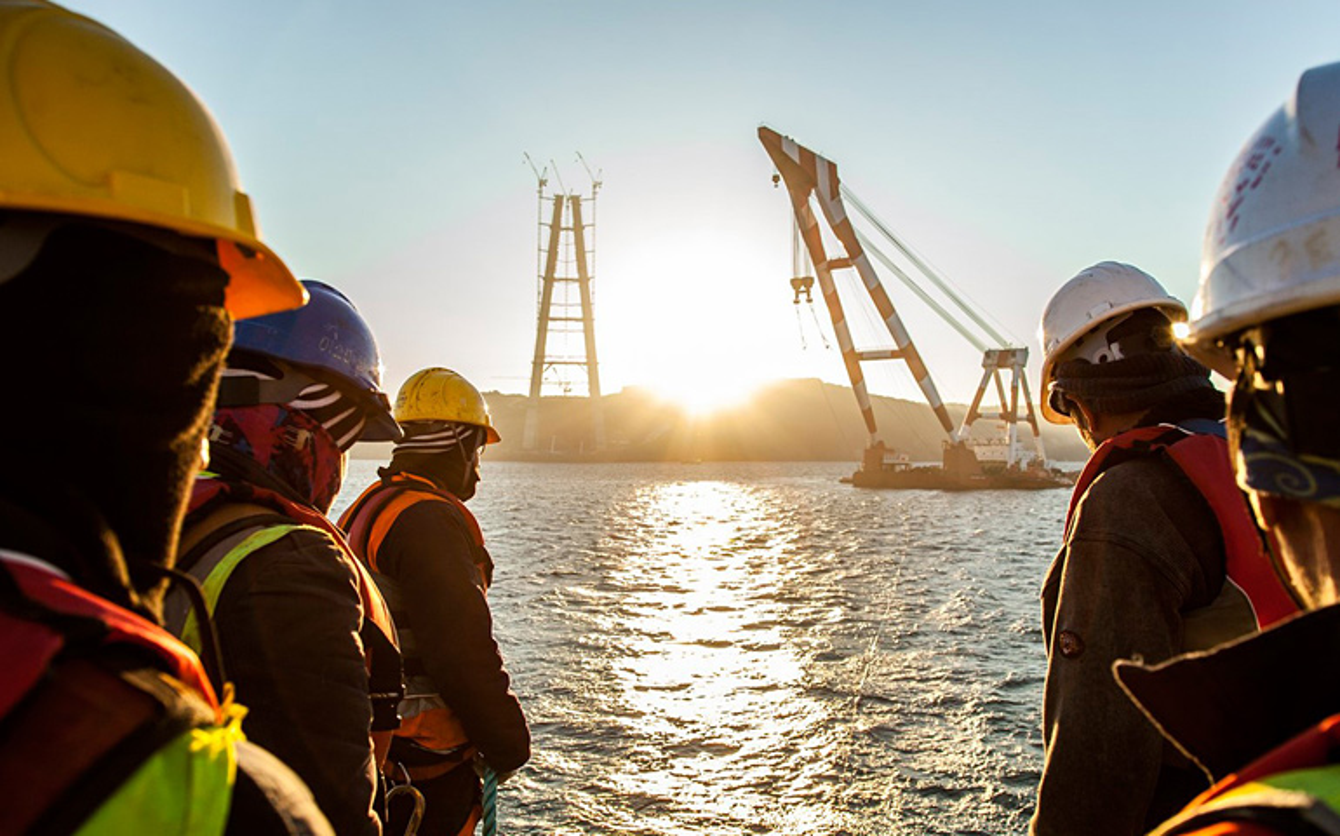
(1) What is the distance between the camera and the yellow hard hat near (442,401)?
Solution: The camera is 225 centimeters from the yellow hard hat near (442,401).
(2) How long would a straight line from the blue hard hat near (326,350) to the white hard hat near (1095,312) be?
Solution: Looks like 136 centimeters.
(3) Need to know the nearer one: the blue hard hat near (326,350) or the orange safety vest near (420,687).
Solution: I'd say the blue hard hat.
(4) How far does the camera sit from the white hard hat near (1095,312)?
Solution: Somewhere near 174 centimeters.
(5) I want to know how far pixel (1269,718) is from the camera.
Solution: The camera is 84 centimeters from pixel (1269,718).
